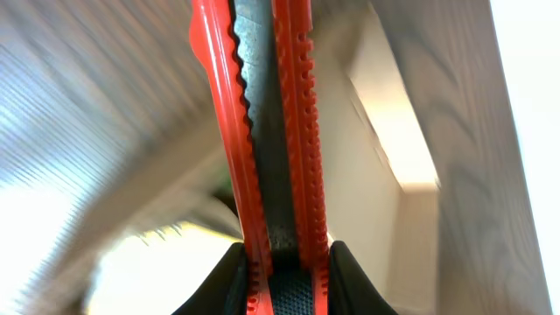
The depth at the surface at (518, 88) is 334 millimeters.
Seen from the camera, the surface at (444, 217) lies at a depth of 377 millimeters.
The z-distance from the camera to the surface at (169, 173) is 230 millimeters.
